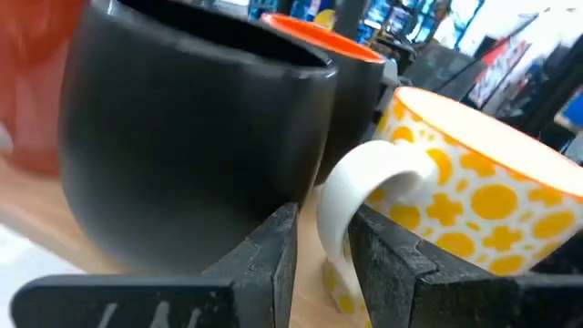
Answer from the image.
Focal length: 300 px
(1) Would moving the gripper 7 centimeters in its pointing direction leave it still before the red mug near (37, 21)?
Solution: No
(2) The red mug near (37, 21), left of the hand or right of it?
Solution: Left
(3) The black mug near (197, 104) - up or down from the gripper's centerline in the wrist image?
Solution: Up
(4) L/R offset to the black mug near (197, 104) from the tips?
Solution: Left 3.6 centimeters
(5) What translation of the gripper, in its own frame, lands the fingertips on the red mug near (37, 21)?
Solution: Left 11.0 centimeters; up 7.0 centimeters; forward 3.0 centimeters
